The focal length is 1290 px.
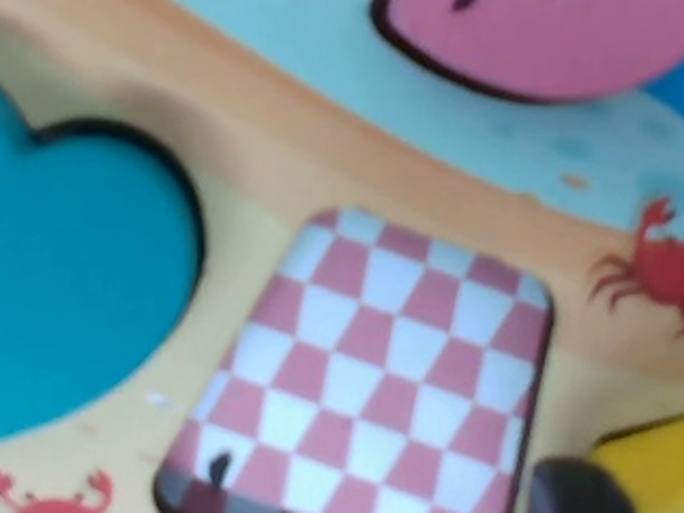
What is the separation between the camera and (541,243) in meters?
0.116

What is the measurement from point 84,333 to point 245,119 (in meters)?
0.023

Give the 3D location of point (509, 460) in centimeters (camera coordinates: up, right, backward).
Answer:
(-1.9, 1.5, -12.1)

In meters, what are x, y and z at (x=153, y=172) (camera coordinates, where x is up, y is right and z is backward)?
(0.007, -0.016, -0.106)

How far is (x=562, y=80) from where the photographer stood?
109 millimetres

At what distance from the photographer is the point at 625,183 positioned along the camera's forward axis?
115 millimetres

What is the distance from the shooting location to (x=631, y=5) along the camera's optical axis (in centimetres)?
10.7

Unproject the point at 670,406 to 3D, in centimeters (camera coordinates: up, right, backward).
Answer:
(-1.3, 2.9, -12.0)

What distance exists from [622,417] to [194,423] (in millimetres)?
39

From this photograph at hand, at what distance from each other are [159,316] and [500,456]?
1.38 inches

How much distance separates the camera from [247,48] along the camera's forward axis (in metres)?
0.109

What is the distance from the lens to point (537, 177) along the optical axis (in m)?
0.114

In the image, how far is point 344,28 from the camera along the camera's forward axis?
109mm

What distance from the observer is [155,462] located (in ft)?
0.383

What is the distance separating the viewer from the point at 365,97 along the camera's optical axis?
0.363 ft

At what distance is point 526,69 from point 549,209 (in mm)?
13

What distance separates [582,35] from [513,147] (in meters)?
0.011
